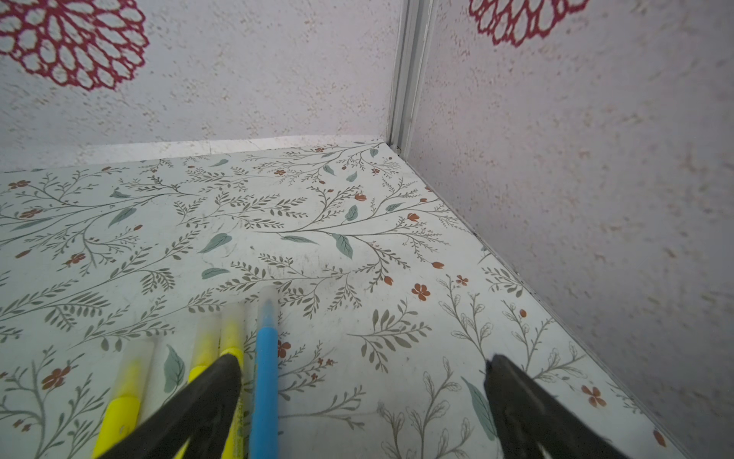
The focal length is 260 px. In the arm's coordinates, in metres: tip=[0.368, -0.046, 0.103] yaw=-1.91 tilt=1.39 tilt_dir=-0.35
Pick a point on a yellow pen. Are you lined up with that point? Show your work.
Yellow pen: at (123, 408)
Going straight down, the gripper lands at: (358, 452)
Gap right in the image ≈ -0.137 m
Gap up in the image ≈ 0.012 m
Image right, in the arm's axes = (cos(yaw), sin(yaw)) = (cos(-1.91), sin(-1.91)) = (-0.333, -0.943)
Image up, in the arm's axes = (-sin(yaw), cos(yaw)) = (0.943, -0.333)
Move = gap right · image right + gap up · image up = -0.137 · (-0.333, -0.943) + 0.012 · (0.943, -0.333) = (0.057, 0.125) m
New position = tip + move = (0.368, -0.046) + (0.057, 0.125) = (0.425, 0.079) m
Distance to move = √(0.057² + 0.125²) = 0.137 m
Lined up (within 0.02 m)? 0.137 ≥ 0.02, so no
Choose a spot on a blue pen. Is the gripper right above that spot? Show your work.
Blue pen: at (263, 434)
Going straight down, the gripper lands at: (358, 452)
Gap right in the image ≈ -0.053 m
Gap up in the image ≈ 0.003 m
Image right, in the arm's axes = (cos(yaw), sin(yaw)) = (cos(-1.91), sin(-1.91)) = (-0.333, -0.943)
Image up, in the arm's axes = (-sin(yaw), cos(yaw)) = (0.943, -0.333)
Move = gap right · image right + gap up · image up = -0.053 · (-0.333, -0.943) + 0.003 · (0.943, -0.333) = (0.020, 0.049) m
New position = tip + move = (0.368, -0.046) + (0.020, 0.049) = (0.388, 0.003) m
Distance to move = √(0.020² + 0.049²) = 0.053 m
Lined up (within 0.02 m)? 0.053 ≥ 0.02, so no
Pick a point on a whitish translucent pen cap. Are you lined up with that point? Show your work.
Whitish translucent pen cap: at (268, 308)
Going straight down, the gripper lands at: (358, 452)
Gap right in the image ≈ -0.076 m
Gap up in the image ≈ 0.084 m
Image right, in the arm's axes = (cos(yaw), sin(yaw)) = (cos(-1.91), sin(-1.91)) = (-0.333, -0.943)
Image up, in the arm's axes = (-sin(yaw), cos(yaw)) = (0.943, -0.333)
Move = gap right · image right + gap up · image up = -0.076 · (-0.333, -0.943) + 0.084 · (0.943, -0.333) = (0.105, 0.044) m
New position = tip + move = (0.368, -0.046) + (0.105, 0.044) = (0.473, -0.002) m
Distance to move = √(0.105² + 0.044²) = 0.114 m
Lined up (within 0.02 m)? 0.114 ≥ 0.02, so no
